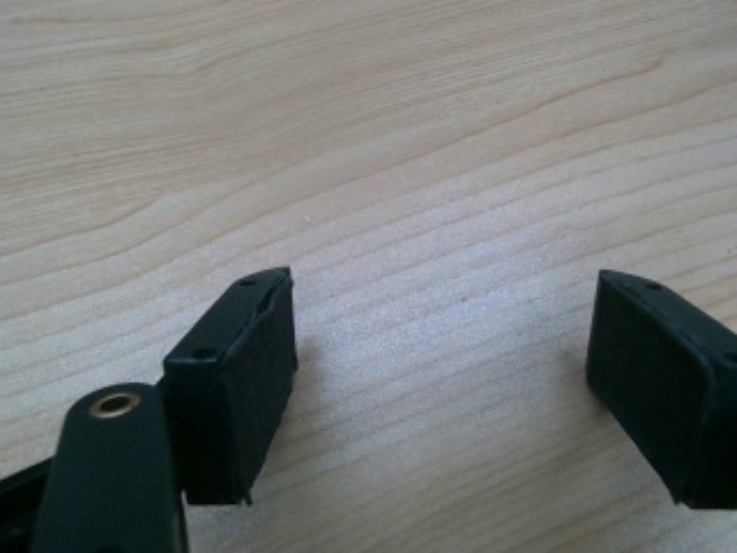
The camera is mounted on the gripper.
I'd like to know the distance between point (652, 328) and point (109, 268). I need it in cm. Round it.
12 centimeters or so.
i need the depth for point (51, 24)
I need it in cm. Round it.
Its depth is about 17 centimeters.
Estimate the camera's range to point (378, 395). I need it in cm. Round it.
About 10 centimeters.
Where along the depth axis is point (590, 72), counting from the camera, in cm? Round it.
15 centimeters from the camera.
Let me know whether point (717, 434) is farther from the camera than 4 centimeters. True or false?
true
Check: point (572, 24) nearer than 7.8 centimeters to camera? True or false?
false
